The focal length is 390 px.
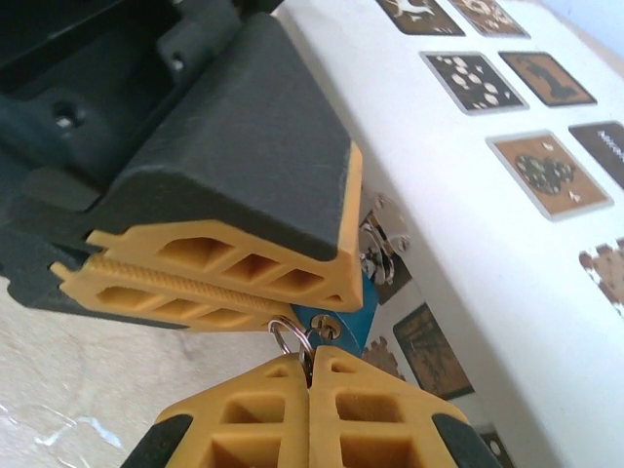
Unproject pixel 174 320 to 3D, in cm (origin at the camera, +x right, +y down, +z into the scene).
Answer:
(-3.1, 2.1, 8.9)

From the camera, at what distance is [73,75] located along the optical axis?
0.170 ft

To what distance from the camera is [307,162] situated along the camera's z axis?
0.070 m

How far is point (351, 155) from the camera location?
8.5 centimetres

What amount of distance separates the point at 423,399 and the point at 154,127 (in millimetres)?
64

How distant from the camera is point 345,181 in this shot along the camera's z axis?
0.078 metres

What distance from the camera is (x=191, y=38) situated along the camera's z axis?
65 millimetres

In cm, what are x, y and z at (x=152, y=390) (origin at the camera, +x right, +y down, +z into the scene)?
(-6.4, 6.5, 15.6)

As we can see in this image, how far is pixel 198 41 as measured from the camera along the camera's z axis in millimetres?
67

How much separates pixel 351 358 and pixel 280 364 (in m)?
0.016

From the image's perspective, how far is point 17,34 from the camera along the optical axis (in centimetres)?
4.2

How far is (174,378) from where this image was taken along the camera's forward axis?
160 mm

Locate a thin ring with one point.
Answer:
[285,339]

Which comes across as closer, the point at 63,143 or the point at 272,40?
the point at 63,143

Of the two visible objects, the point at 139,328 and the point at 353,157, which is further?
the point at 139,328

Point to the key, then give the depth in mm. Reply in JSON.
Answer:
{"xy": [307, 360], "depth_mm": 87}

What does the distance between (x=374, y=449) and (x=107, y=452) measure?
0.128m

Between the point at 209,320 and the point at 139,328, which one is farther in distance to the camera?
the point at 139,328

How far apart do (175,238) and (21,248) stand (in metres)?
0.026
